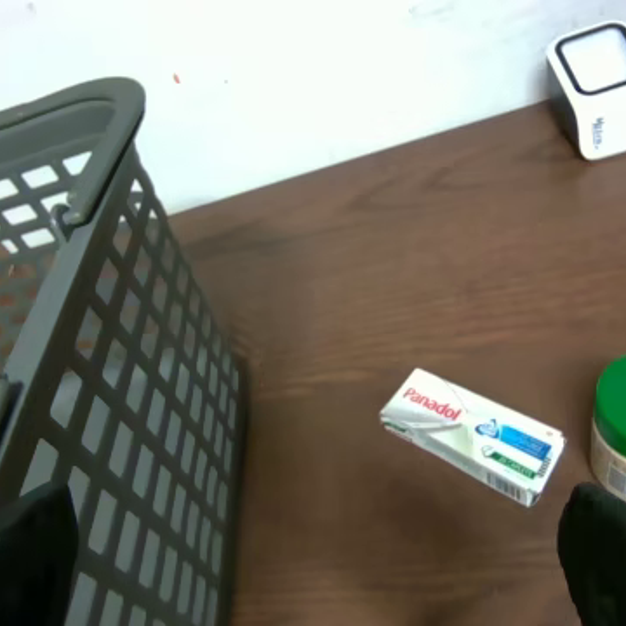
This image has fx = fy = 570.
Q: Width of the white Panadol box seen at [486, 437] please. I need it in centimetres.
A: Looks like 5.2 centimetres.
